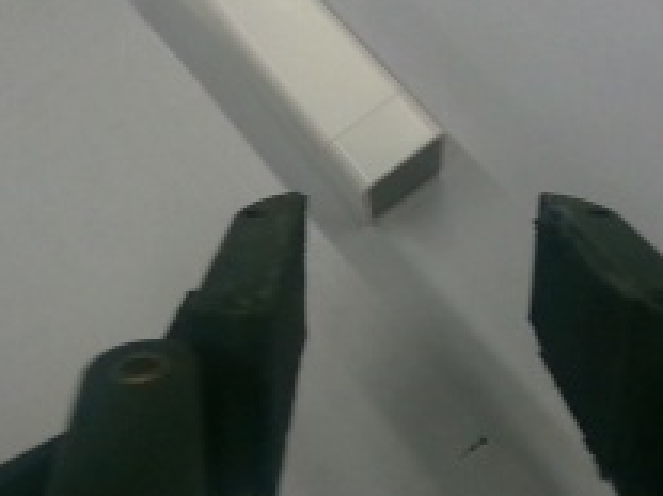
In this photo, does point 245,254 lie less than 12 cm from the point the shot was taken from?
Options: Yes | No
Yes
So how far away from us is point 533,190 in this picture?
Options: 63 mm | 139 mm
139 mm
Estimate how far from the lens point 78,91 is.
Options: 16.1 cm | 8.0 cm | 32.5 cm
16.1 cm
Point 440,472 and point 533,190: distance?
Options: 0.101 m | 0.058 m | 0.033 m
0.058 m
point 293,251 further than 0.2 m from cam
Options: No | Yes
No
